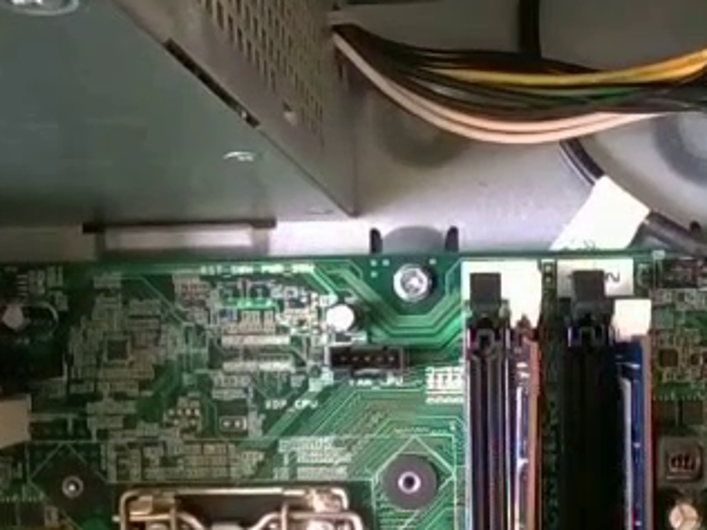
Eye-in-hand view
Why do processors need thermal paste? It fills tiny gaps between the processor and its heatsink so heat transfers better.
What's the z-distance of the power supply box located at column 30, row 10 from the camera? Answer in inches. 2.8 in.
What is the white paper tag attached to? A black cable
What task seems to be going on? Working inside a desktop computer
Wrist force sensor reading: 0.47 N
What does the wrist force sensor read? 0.47 N
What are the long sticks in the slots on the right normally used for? They are memory modules, which hold data the computer is actively using.
